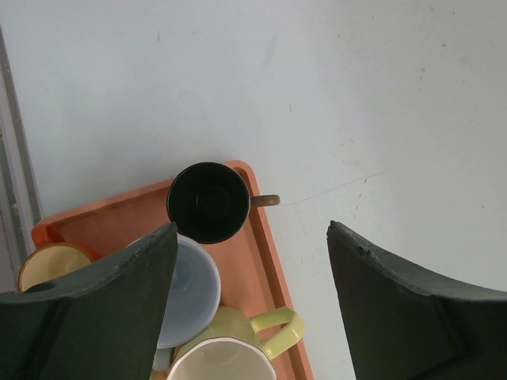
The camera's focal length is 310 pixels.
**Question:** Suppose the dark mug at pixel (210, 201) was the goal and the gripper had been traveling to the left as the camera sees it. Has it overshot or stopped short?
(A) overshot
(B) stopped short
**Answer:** B

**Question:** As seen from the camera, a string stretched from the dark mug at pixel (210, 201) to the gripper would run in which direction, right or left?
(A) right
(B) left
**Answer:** A

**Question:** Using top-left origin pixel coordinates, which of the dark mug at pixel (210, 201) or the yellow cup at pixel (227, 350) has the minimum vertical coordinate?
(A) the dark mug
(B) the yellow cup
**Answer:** A

